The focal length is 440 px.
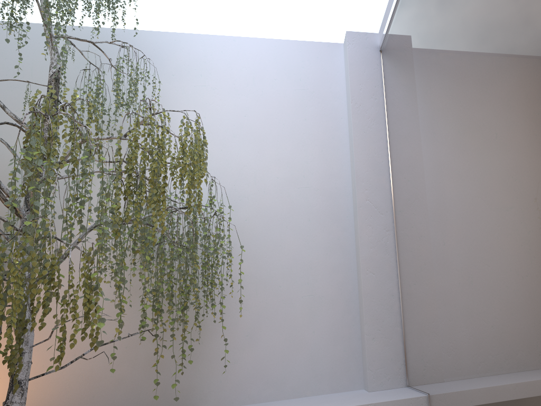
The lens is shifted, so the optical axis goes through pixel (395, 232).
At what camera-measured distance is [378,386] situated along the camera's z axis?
3227 mm

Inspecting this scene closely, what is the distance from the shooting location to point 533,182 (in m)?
1.59

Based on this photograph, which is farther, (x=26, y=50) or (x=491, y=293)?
(x=26, y=50)

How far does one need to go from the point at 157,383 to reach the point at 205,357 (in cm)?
52

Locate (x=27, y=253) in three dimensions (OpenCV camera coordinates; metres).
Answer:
(-1.59, 0.09, 1.92)

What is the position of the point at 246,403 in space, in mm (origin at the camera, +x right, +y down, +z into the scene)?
(-1040, 1211, 3167)

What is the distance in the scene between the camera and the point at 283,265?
11.3 ft

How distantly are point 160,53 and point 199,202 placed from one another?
173cm

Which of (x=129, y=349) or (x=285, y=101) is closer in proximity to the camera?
(x=129, y=349)

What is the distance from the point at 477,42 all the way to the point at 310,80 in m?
2.20

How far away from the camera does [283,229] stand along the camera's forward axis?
11.5 feet

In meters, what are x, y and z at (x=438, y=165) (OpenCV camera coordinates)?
(0.24, -0.39, 2.54)

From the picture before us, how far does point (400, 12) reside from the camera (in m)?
3.23

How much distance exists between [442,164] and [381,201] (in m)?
1.15

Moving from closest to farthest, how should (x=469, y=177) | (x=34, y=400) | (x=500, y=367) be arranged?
(x=500, y=367) → (x=469, y=177) → (x=34, y=400)

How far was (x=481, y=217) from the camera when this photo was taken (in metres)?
2.02

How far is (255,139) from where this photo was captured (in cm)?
361

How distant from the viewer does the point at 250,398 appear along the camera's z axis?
10.4 ft

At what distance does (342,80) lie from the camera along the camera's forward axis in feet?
12.8

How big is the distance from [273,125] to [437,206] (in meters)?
1.84

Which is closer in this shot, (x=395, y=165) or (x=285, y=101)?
(x=395, y=165)

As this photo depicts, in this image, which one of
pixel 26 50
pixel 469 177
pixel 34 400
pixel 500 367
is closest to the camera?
pixel 500 367

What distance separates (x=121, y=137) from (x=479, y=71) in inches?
74.7
